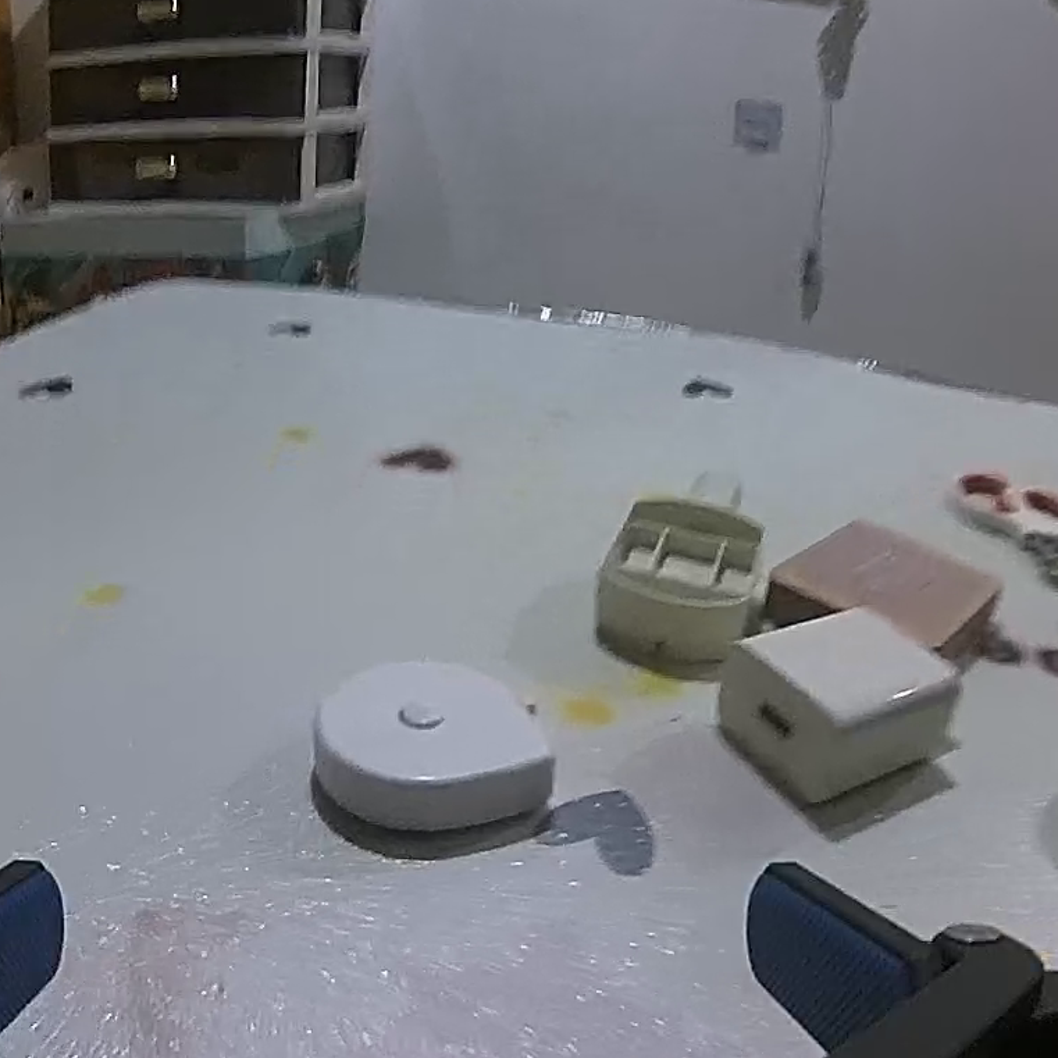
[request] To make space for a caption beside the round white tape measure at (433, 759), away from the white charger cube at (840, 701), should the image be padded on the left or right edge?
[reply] left
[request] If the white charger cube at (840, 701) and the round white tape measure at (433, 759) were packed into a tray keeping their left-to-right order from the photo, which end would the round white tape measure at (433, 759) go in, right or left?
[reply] left
